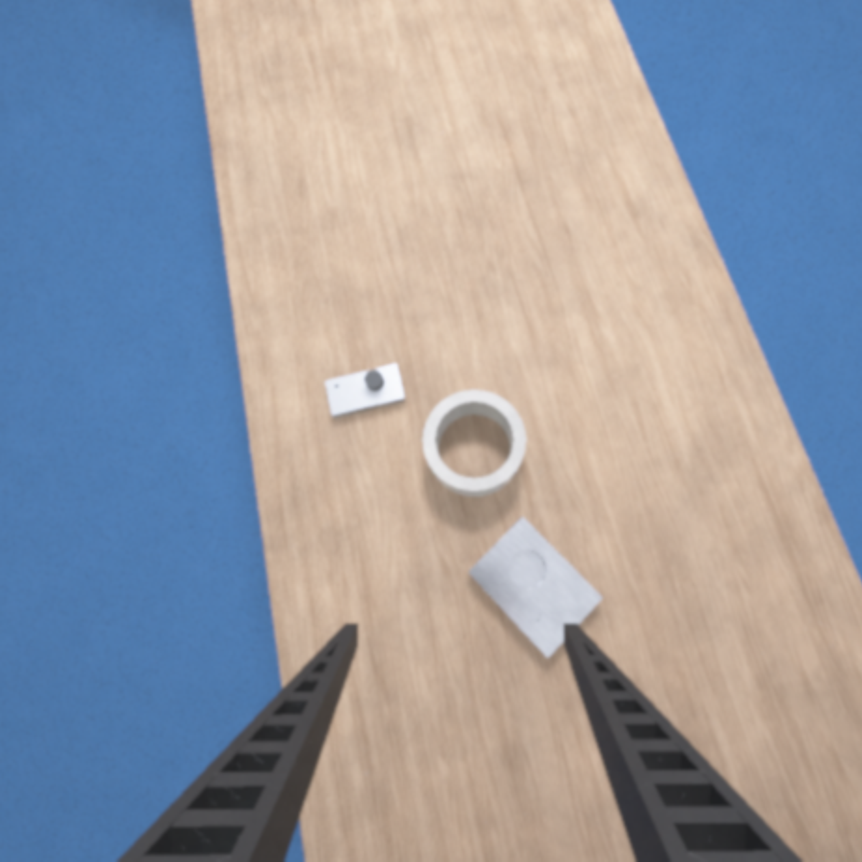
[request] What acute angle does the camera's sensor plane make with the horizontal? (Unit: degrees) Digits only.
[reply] 15
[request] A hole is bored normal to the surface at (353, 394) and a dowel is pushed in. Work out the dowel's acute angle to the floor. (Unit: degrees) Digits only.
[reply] 90
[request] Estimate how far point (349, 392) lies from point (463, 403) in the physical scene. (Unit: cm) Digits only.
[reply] 12.7
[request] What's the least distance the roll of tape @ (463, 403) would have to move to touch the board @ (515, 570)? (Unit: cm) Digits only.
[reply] 3.6
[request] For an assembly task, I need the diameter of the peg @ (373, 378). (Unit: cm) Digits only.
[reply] 2.0
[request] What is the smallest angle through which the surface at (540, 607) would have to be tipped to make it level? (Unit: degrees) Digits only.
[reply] 6
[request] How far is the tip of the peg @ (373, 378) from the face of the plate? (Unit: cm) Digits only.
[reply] 1.2
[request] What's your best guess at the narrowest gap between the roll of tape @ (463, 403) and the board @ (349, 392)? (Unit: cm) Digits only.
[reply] 4.1
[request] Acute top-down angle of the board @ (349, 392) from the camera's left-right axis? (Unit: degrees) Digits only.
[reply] 13
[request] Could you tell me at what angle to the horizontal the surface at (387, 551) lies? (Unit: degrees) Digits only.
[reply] 0
